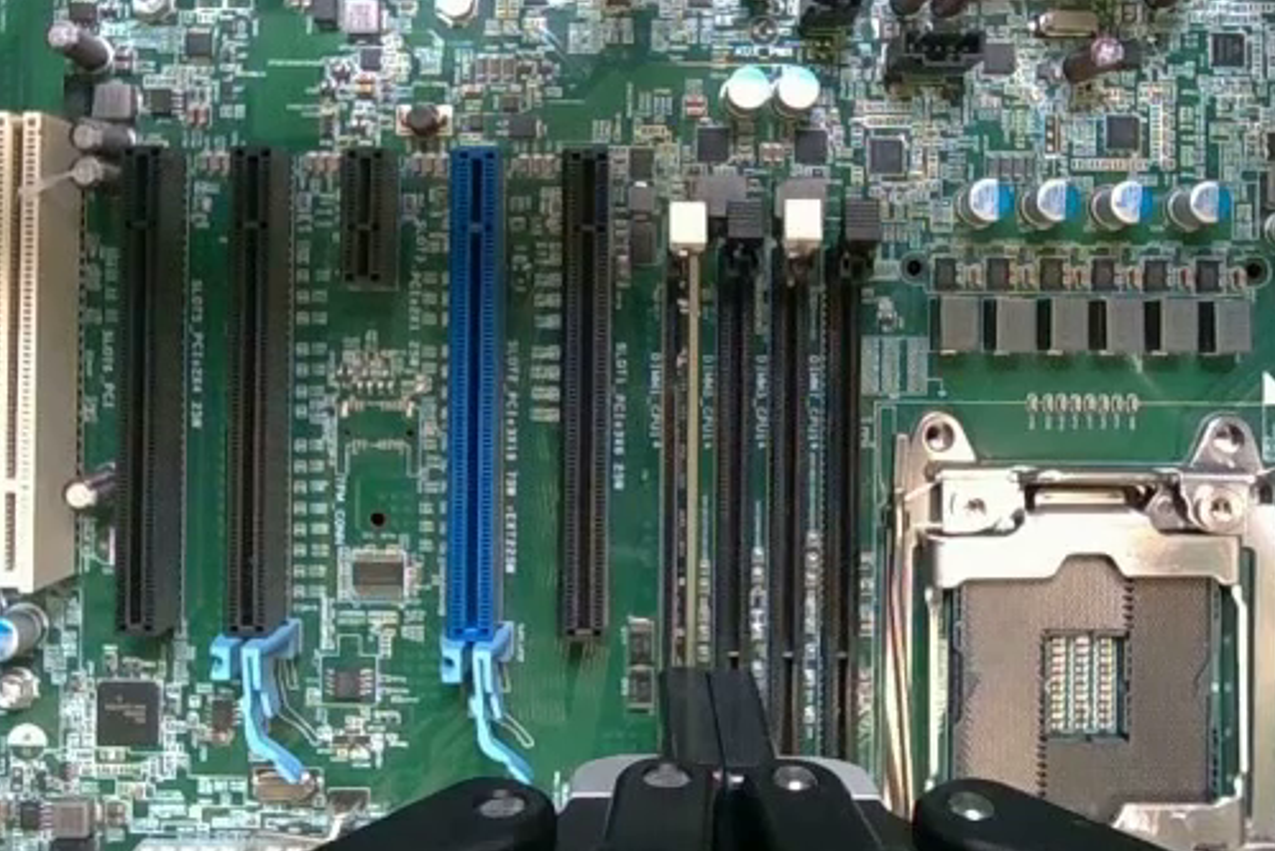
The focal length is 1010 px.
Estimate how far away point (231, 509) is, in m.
0.19
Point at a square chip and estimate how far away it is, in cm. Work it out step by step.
Pixel: (129, 704)
Edges: (129, 681), (129, 747)
Apparent size = 747 - 681 = 66 px
Real size ≈ 1.3 cm
Distance from the camera = focal length · real size / apparent size = 1010 · 1.3 / 66 = 19.9 cm
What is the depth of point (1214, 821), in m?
0.19
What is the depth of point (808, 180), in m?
0.19
